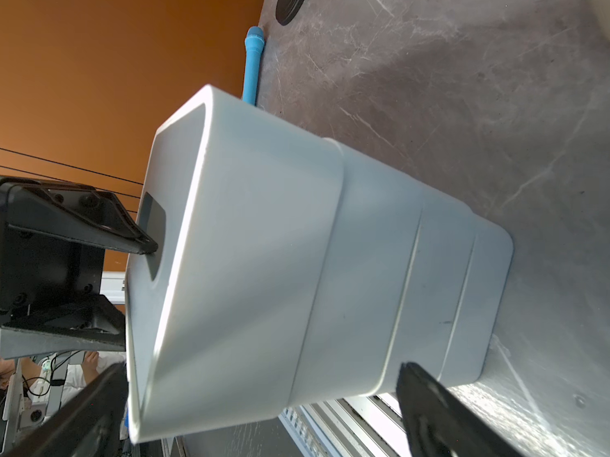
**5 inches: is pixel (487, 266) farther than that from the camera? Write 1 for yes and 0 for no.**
1

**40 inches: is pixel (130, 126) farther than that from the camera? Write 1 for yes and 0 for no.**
0

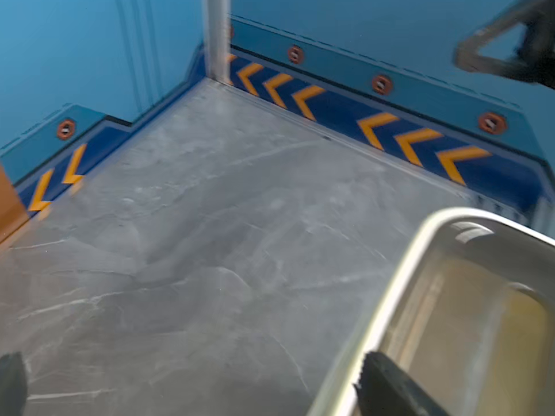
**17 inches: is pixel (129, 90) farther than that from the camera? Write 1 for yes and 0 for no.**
1

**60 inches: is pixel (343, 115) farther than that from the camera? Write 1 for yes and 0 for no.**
0

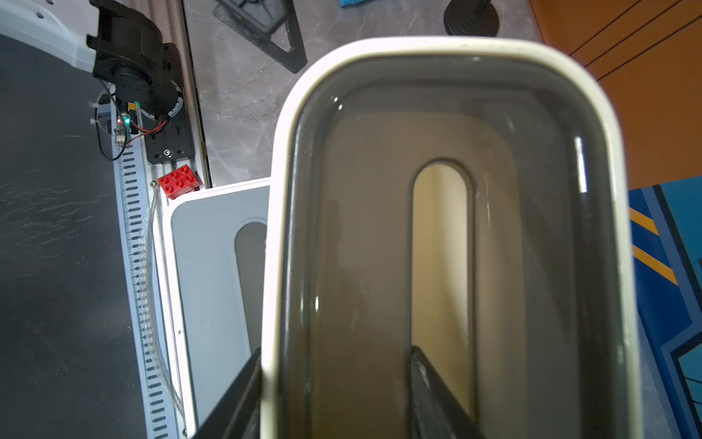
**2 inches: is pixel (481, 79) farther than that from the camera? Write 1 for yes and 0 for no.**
1

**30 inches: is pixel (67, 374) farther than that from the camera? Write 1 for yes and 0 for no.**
0

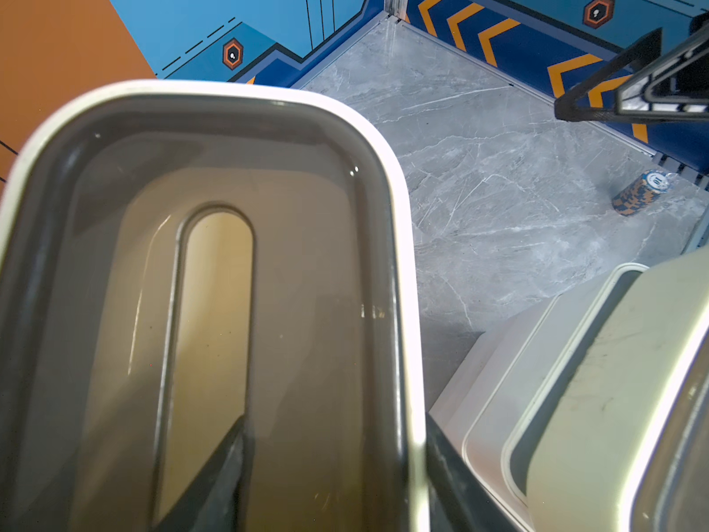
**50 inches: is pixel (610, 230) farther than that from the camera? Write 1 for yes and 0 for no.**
0

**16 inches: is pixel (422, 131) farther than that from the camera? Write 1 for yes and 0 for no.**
1

